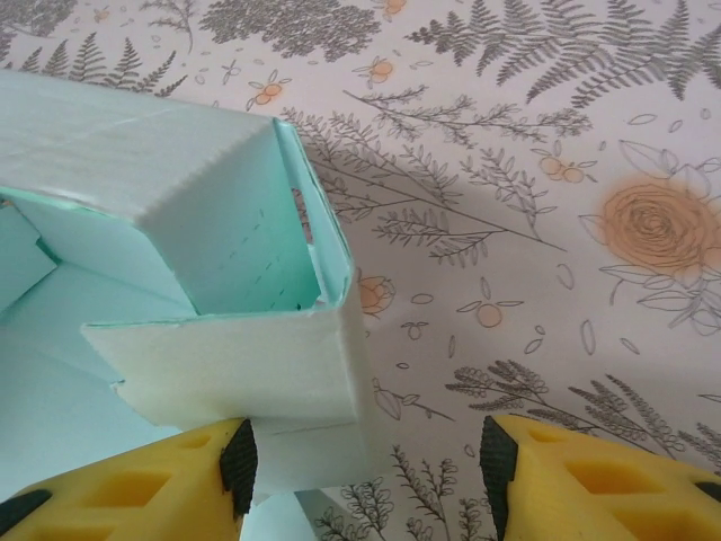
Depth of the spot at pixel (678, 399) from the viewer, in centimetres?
Looks like 14.3 centimetres.
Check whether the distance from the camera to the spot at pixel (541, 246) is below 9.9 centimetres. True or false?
False
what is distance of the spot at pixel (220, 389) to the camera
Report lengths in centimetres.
The spot at pixel (220, 389) sits about 8.7 centimetres away.
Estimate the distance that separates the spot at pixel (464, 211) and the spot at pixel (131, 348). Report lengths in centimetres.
I'd say 14.4 centimetres.
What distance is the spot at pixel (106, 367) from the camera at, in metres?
Maybe 0.176 metres.
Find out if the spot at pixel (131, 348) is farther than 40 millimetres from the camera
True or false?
True
